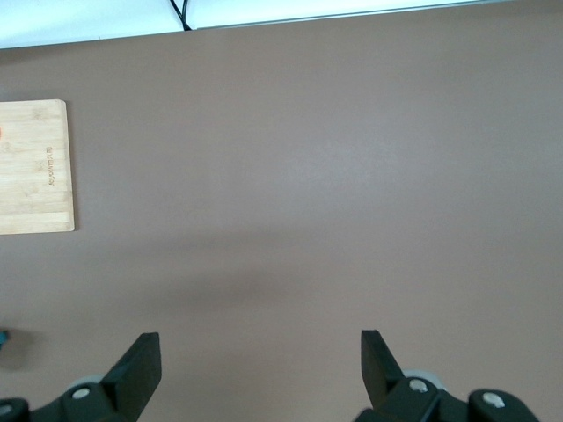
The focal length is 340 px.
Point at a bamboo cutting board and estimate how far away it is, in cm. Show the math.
Location: (36, 185)
Edges: (31, 101), (37, 232)
Apparent size = sqrt((37 - 31)^2 + (232 - 101)^2) = 131 px
True size ≈ 24.0 cm
Distance from the camera = focal length * true size / apparent size = 340 * 24.0 / 131 = 62.3 cm
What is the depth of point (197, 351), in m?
0.637
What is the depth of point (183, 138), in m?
0.620
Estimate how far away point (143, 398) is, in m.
0.132
